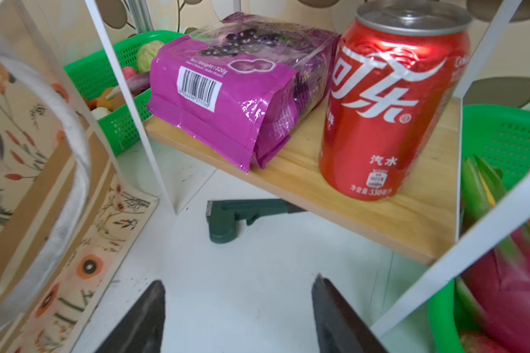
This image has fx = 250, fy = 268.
Give me the in-plane correction for aiming the gripper at the red soda can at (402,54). (in inches)
right 3.1 inches; up 2.8 inches
Horizontally speaking, is the tote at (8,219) right of the tool tip?
no
how far till the fingertips are even with the red soda can
(in inches)
roughly 2.6 inches
Project the fingertip-to-tote vector onto the approach axis: how long is it? (in inches)
roughly 3.8 inches
